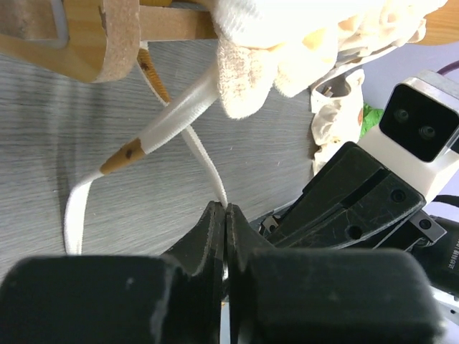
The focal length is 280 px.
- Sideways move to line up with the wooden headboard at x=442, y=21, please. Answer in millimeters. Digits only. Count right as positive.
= 296
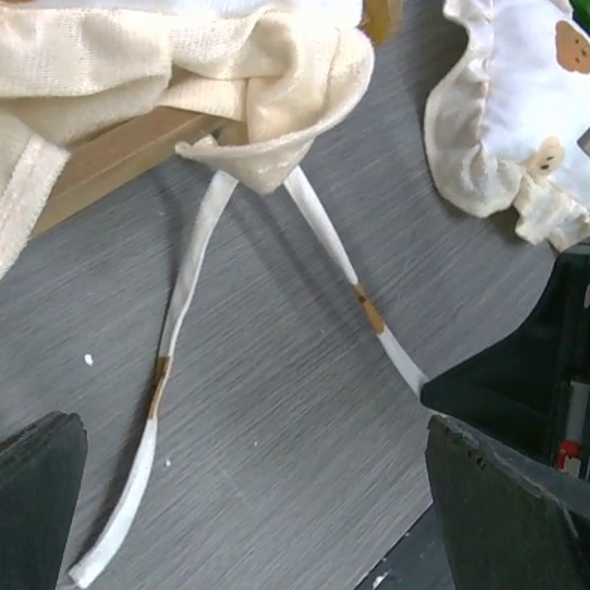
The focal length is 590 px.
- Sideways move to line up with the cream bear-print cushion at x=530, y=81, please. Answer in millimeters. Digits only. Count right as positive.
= 175
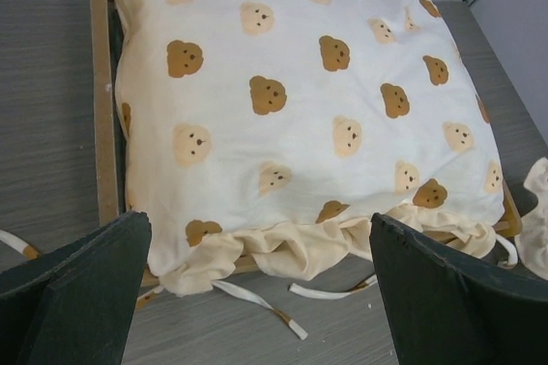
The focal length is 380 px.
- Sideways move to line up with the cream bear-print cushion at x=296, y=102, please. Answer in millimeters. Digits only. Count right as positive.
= 31
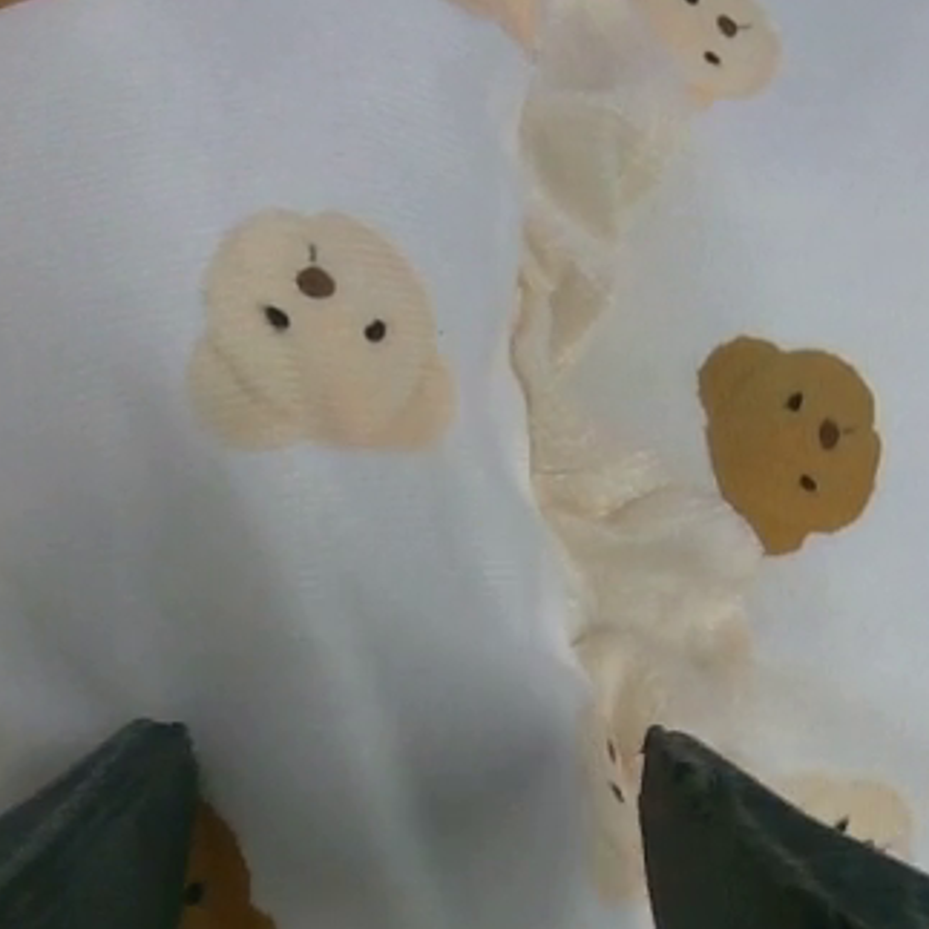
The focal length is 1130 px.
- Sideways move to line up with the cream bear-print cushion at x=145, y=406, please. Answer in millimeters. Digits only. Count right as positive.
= -31
